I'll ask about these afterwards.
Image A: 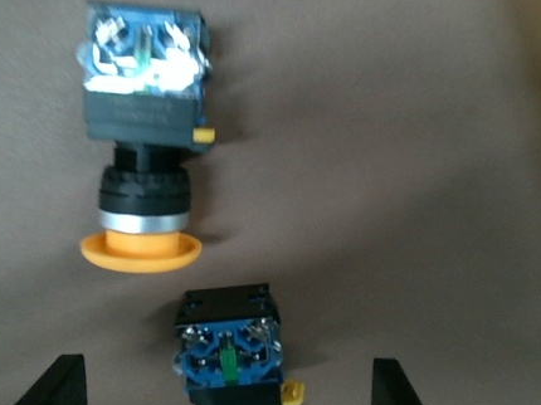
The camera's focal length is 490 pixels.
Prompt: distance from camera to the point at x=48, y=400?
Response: About 12.4 cm.

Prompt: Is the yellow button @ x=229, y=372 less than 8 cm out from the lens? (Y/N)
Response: N.

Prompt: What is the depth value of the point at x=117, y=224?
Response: About 14.7 cm.

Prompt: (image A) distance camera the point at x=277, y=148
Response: About 17.5 cm.

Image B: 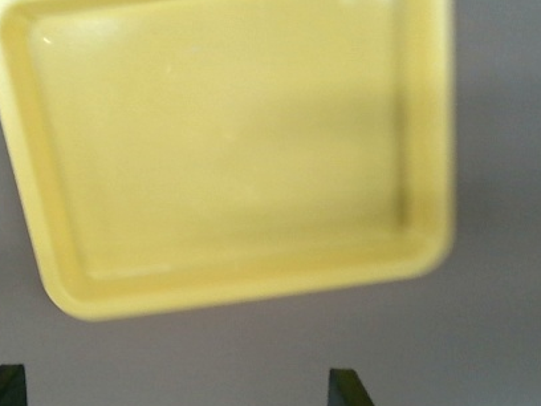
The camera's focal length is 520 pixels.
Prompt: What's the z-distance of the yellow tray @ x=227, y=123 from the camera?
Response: About 40.6 cm.

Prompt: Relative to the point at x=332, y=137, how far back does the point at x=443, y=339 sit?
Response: About 7.0 cm.

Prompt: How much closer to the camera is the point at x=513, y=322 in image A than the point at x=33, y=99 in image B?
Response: 18.1 cm.

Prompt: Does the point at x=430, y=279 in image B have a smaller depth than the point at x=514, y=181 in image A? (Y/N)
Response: N.

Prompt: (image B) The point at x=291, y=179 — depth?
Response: About 42.6 cm.

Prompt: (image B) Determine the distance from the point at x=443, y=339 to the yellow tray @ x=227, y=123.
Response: About 28.1 cm.

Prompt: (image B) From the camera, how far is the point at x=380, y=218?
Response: About 44.7 cm.

